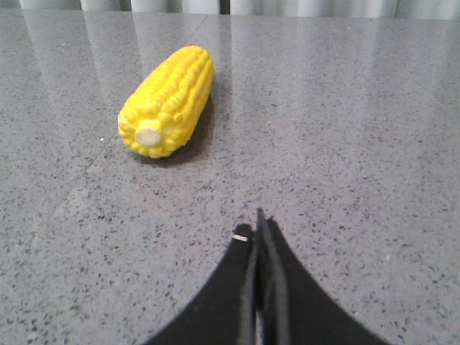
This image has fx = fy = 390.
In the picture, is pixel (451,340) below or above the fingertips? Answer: below
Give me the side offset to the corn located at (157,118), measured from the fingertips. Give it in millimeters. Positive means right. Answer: -65
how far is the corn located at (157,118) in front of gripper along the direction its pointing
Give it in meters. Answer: 0.144
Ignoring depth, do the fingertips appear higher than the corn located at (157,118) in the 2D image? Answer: no
